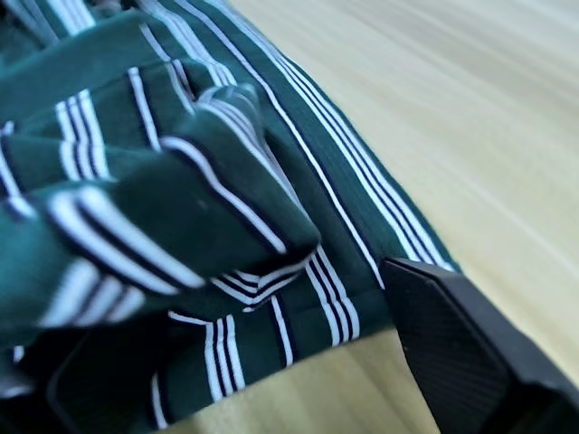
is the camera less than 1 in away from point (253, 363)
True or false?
False
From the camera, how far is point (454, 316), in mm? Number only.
59
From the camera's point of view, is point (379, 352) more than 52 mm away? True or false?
True
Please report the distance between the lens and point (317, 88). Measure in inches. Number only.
6.1
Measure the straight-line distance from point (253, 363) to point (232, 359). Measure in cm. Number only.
0.7
